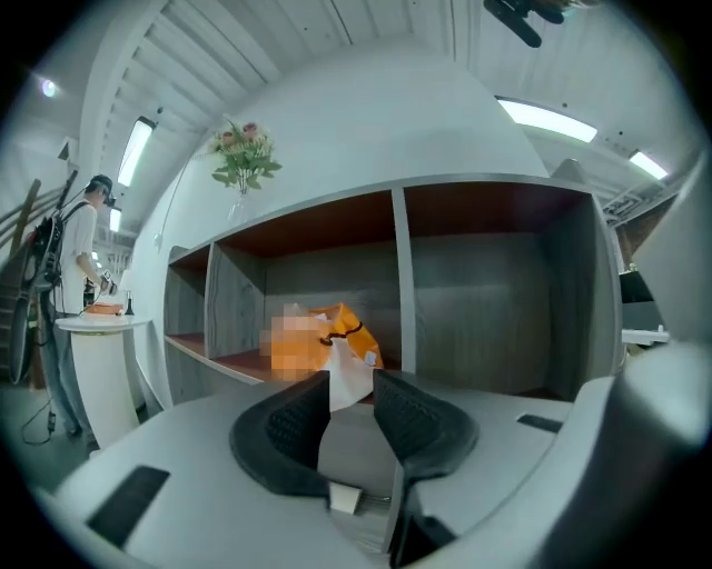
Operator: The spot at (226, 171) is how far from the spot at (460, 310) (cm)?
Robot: About 54.1 centimeters, straight-line.
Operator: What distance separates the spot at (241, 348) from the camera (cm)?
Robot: Maybe 28.0 centimeters.
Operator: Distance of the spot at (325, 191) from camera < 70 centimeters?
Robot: Yes
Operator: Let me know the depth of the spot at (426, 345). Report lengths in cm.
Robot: Around 24.3 centimeters.
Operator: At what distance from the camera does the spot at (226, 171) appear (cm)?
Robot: It's about 27.9 centimeters away.
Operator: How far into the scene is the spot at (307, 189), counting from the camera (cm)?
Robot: Maybe 34.1 centimeters.
